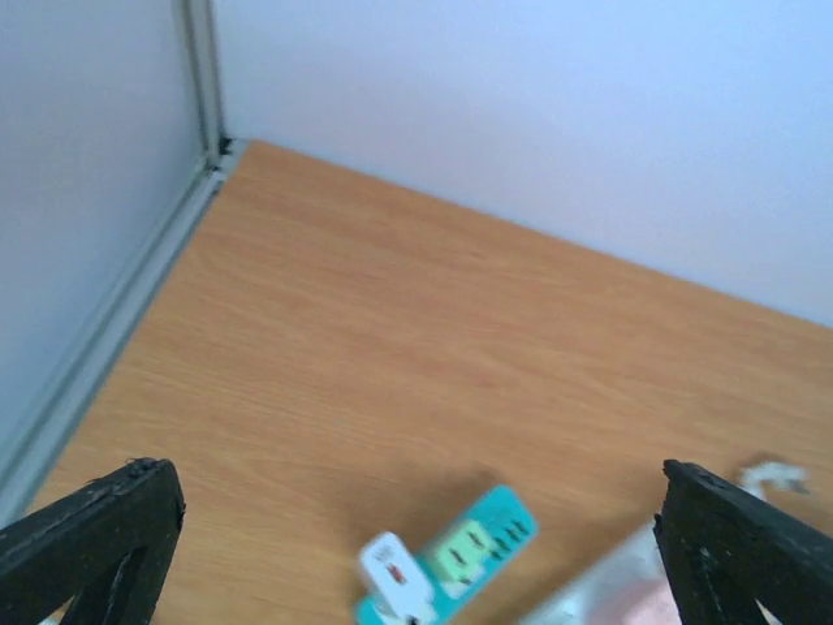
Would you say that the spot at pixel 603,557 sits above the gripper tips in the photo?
no
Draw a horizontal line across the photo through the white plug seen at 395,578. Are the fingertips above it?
yes
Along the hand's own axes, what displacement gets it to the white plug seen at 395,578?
left: 1.4cm, then down: 23.1cm, then forward: 15.0cm
